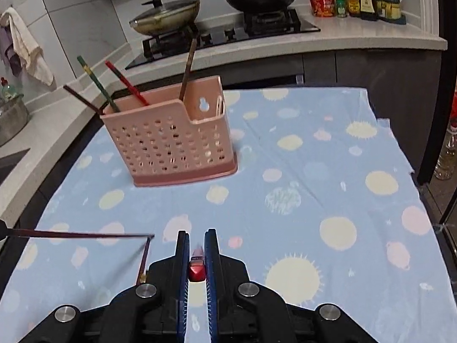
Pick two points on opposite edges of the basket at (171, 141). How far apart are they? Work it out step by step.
Real span ~ 16.1 cm
Edges: (158, 88), (180, 183)
Apparent span = sqrt((180 - 158)**2 + (183 - 88)**2) = 98 px
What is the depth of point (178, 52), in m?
0.931
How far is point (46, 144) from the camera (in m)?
0.612
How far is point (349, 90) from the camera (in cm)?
51.2
